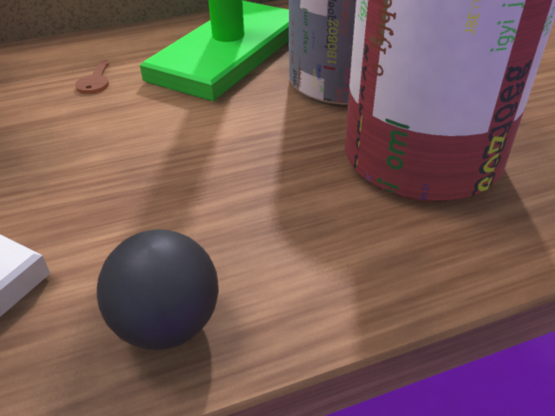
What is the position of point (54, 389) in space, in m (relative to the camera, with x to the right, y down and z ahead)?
(-0.078, 0.064, 0.188)

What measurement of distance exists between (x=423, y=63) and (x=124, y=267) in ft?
0.447

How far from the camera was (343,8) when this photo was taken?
0.930 feet

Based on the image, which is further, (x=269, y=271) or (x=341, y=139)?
(x=341, y=139)

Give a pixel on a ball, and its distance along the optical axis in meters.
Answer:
(157, 289), 0.173 meters

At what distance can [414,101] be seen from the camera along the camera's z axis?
222 millimetres

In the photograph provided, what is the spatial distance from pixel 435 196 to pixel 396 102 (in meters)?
0.051

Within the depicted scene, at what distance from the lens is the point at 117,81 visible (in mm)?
357

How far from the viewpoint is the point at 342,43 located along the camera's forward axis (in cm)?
29.6

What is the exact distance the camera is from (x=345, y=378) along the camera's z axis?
195 millimetres

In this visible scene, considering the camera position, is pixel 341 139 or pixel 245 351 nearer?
pixel 245 351

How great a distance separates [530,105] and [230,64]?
186 mm

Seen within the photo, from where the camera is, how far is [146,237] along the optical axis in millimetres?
184

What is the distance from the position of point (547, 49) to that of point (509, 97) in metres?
0.198

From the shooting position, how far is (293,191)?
10.50 inches

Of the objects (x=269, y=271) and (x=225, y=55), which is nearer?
(x=269, y=271)

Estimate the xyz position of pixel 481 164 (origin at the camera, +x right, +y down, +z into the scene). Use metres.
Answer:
(0.092, -0.020, 0.241)

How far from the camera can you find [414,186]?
24.8cm
